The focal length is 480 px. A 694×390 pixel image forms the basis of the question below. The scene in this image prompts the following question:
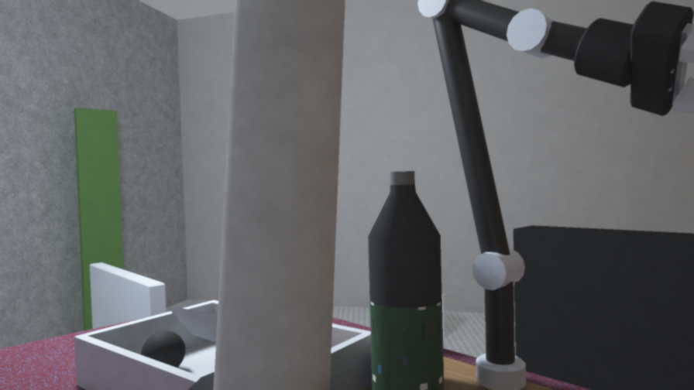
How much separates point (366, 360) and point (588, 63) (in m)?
0.489

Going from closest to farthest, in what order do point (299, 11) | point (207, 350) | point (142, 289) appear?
point (299, 11)
point (207, 350)
point (142, 289)

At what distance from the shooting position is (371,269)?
576mm

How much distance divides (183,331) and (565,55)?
2.497 feet

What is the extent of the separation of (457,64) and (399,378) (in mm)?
447

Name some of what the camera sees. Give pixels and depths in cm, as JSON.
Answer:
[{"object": "ball", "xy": [165, 348], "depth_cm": 74.4}, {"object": "bottle", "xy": [405, 292], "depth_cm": 54.7}]

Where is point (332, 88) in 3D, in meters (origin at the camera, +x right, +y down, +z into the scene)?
(-0.010, -0.072, 0.324)

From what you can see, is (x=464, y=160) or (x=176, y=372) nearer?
(x=176, y=372)

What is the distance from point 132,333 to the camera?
31.48 inches

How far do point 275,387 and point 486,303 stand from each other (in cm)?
47.3

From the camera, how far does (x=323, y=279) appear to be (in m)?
0.314

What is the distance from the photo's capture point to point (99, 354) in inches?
27.26

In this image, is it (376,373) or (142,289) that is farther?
(142,289)

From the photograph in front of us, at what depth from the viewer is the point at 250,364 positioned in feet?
0.962

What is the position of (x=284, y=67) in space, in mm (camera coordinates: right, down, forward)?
(-39, -81, 305)

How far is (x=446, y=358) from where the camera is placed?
805 millimetres

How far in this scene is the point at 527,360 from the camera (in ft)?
6.346

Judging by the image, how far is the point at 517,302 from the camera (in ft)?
6.409
